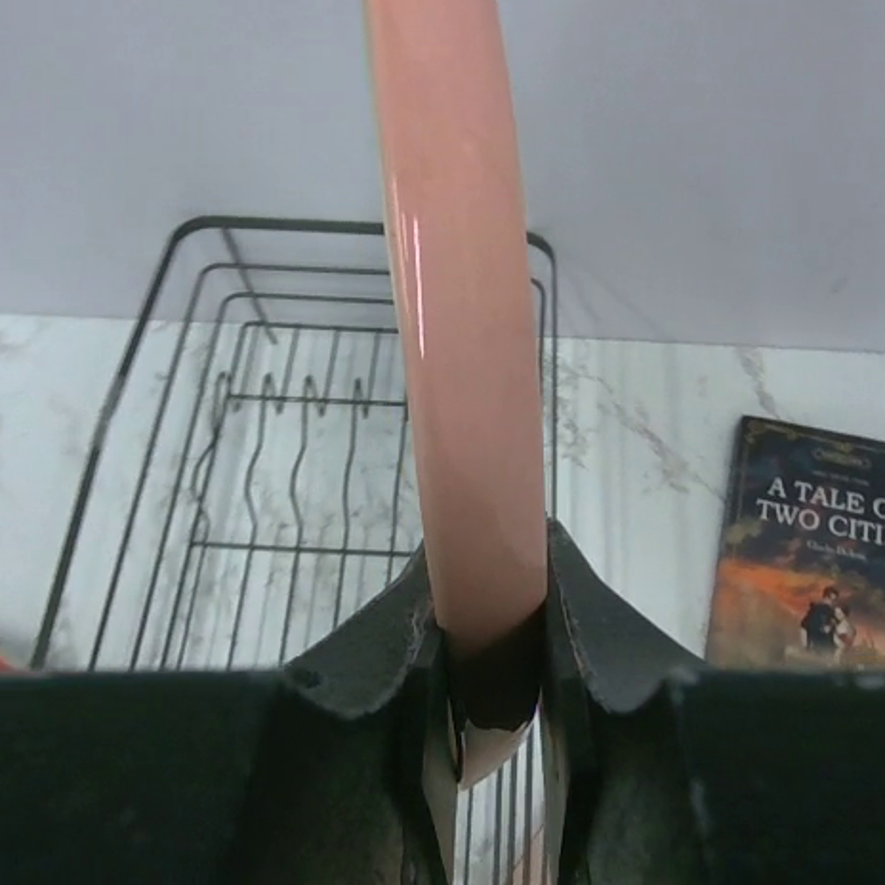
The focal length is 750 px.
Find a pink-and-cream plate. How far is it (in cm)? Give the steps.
Position in the image: (456, 315)
Edges: (407, 378), (538, 365)
Apparent size = √((538 − 407)² + (378 − 365)²) = 132 px
True size ≈ 1.5 cm
Depth = focal length × true size ÷ apparent size = 750 × 1.5 ÷ 132 = 8.5 cm
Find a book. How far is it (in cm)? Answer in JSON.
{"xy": [832, 561], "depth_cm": 48.8}
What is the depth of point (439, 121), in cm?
7.9
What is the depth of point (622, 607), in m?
0.097
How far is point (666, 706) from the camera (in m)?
0.038
